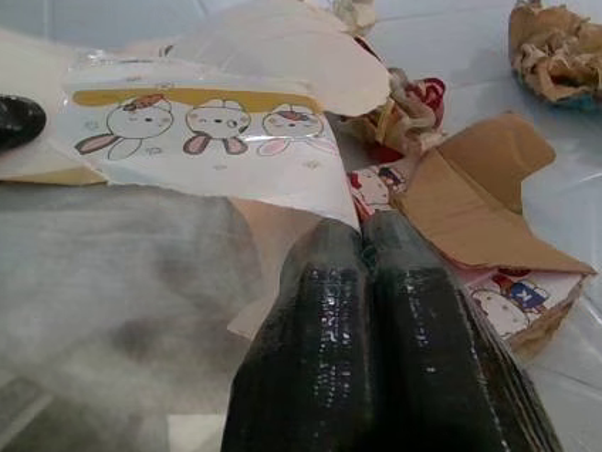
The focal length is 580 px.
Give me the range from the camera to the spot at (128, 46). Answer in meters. 0.382m
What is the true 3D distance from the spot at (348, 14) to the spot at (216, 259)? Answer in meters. 0.202m
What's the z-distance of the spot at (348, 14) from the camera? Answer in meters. 0.354m
